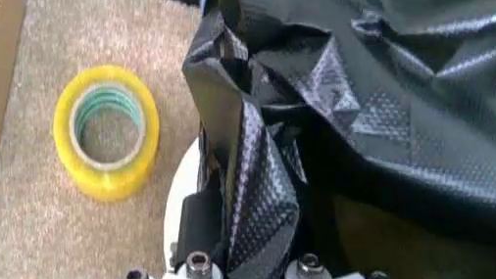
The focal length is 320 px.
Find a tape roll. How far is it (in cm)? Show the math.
Pixel: (102, 88)
Opposite edges: (54, 133), (158, 133)
Apparent size = 158 − 54 = 104 px
Real size ≈ 11.8 cm
Depth = focal length × real size / apparent size = 320 × 11.8 / 104 = 36.3 cm
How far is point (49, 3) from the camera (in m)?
0.44
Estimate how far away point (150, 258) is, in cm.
39.3
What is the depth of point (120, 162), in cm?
37.2
